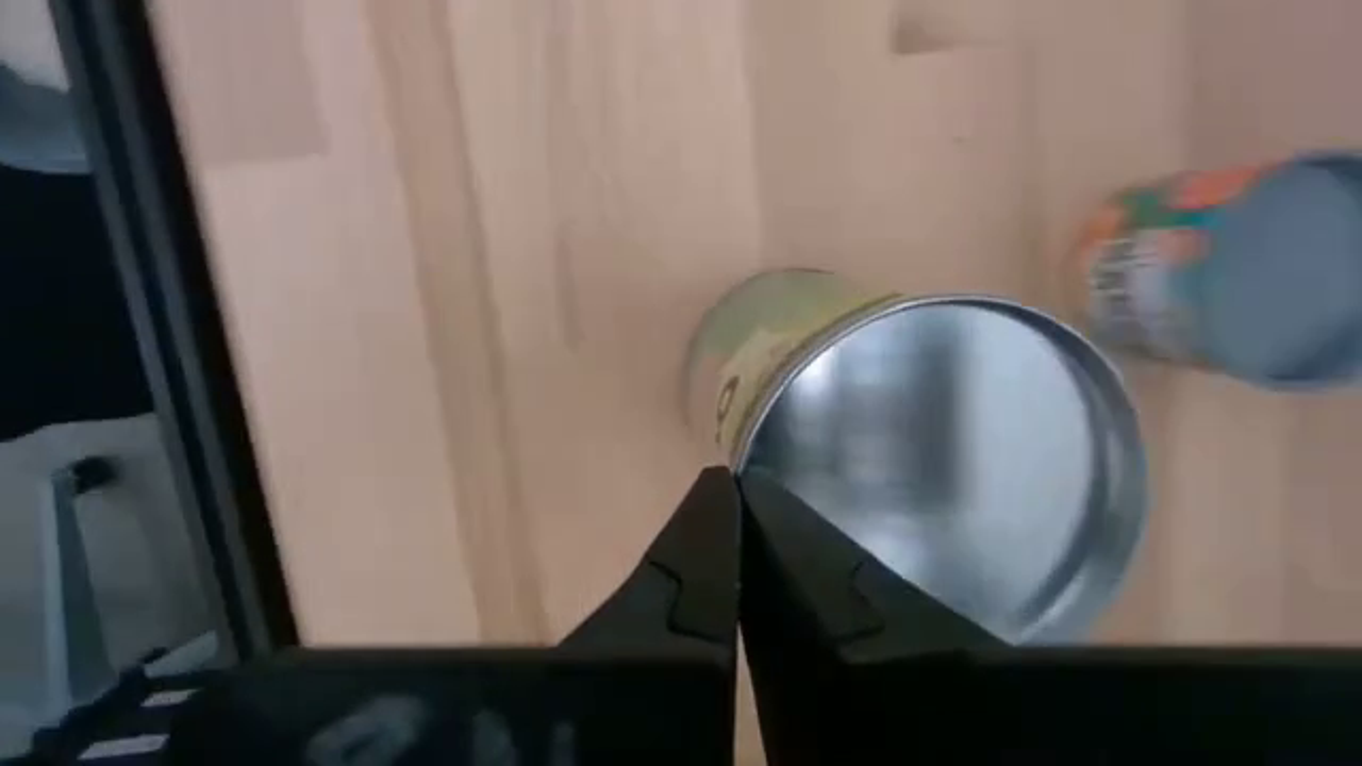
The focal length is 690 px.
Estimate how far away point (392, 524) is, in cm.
24.8
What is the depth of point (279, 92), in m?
0.221
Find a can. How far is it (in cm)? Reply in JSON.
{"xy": [1218, 284], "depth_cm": 17.8}
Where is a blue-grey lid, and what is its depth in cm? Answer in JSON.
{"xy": [1284, 264], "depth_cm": 17.9}
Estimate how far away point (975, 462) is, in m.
0.135
